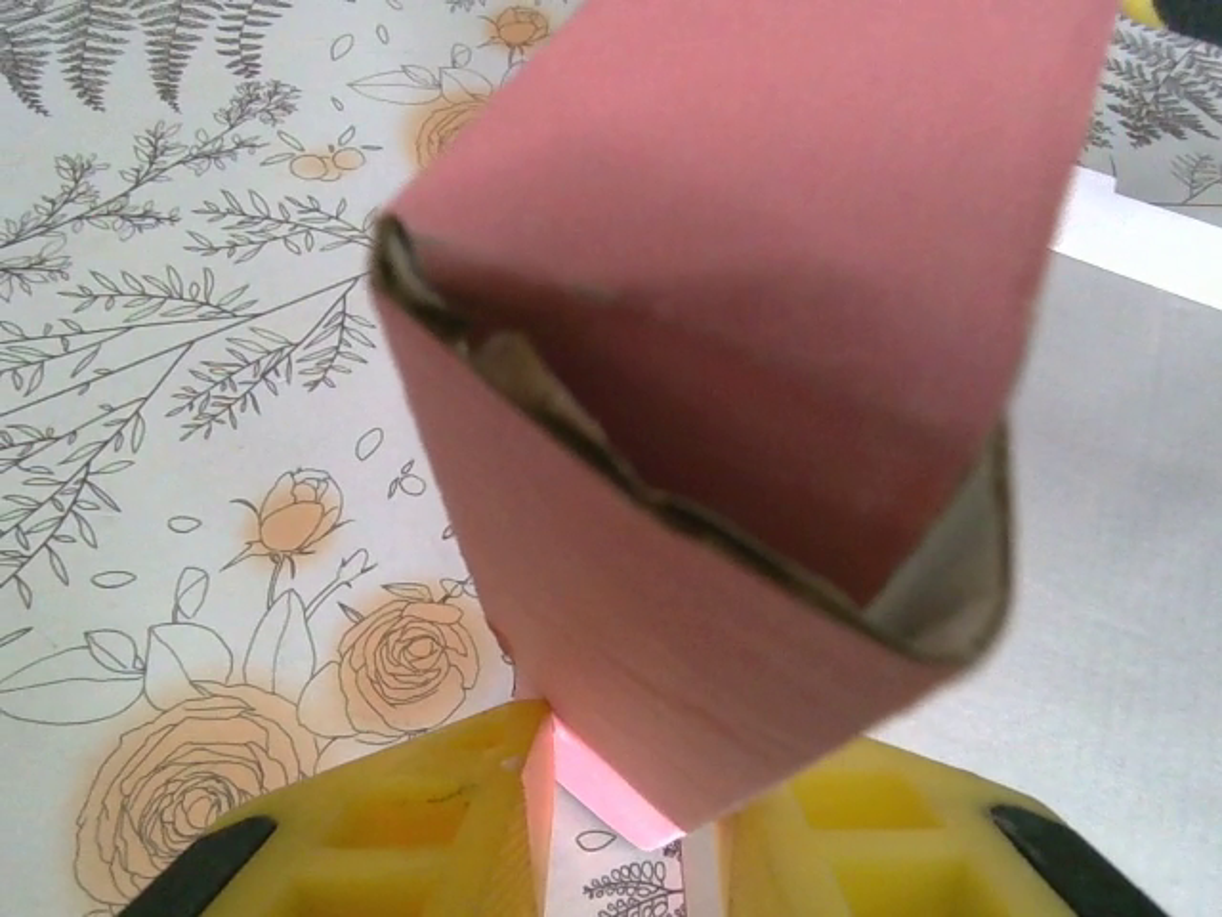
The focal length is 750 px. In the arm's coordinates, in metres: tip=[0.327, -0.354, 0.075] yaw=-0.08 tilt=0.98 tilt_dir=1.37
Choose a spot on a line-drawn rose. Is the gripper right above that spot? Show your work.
Line-drawn rose: at (226, 746)
Spot straight below the gripper: (631, 732)
Error right in the image ~ -0.065 m
Error up in the image ~ 0.006 m
Image right, in the arm's axes = (cos(yaw), sin(yaw)) = (cos(-0.08), sin(-0.08)) = (0.997, -0.080)
Image up, in the arm's axes = (-sin(yaw), cos(yaw)) = (0.080, 0.997)
Move = error right * image right + error up * image up = -0.065 * (0.997, -0.080) + 0.006 * (0.080, 0.997) = (-0.064, 0.011) m
Goal = tip + move = (0.327, -0.354) + (-0.064, 0.011) = (0.263, -0.343) m
Distance to move = sqrt((-0.064)**2 + 0.011**2) = 0.065 m
Lined up (within 0.02 m)? 0.065 >= 0.02, so no
